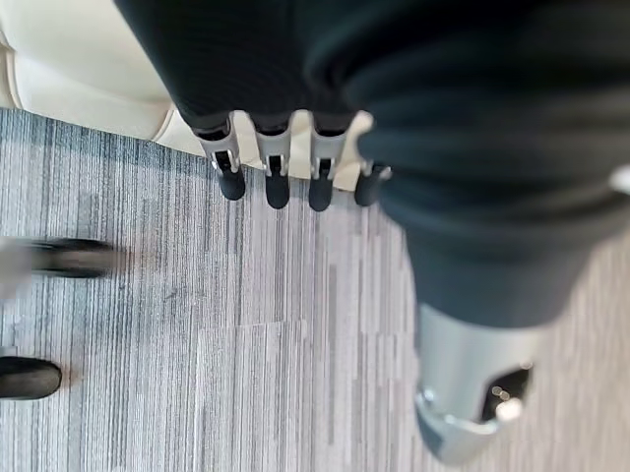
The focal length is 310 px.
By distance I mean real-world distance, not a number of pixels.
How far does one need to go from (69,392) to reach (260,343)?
34.7 cm

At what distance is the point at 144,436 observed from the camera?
0.594 meters

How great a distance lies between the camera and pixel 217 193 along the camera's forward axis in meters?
0.653

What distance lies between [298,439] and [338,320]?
0.311 m

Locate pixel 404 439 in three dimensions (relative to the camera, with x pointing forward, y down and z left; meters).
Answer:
(1.017, 0.613, -0.276)

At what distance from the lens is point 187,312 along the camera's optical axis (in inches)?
24.78

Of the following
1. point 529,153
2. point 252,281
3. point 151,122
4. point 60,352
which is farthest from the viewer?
point 252,281

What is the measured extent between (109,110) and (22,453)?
570 millimetres

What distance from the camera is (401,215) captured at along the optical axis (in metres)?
0.068

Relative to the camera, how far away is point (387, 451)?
38.15 inches

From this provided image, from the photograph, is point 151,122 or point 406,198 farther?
point 151,122

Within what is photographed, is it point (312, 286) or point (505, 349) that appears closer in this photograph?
point (505, 349)

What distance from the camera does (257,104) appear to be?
69 millimetres

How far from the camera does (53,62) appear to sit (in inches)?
11.06

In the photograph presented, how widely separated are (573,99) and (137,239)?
25.83 inches

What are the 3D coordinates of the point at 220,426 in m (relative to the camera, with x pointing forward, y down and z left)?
(0.672, 0.377, 0.216)

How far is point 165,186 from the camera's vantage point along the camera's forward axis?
1.977 feet

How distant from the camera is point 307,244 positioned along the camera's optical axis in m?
0.776

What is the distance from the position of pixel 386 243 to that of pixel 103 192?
707 millimetres

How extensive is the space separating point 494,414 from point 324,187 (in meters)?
0.128

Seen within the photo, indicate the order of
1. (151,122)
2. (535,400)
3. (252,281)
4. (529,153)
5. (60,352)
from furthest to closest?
(535,400)
(252,281)
(60,352)
(151,122)
(529,153)

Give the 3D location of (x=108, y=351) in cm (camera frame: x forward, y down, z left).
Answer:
(56.1, 17.8, 38.3)
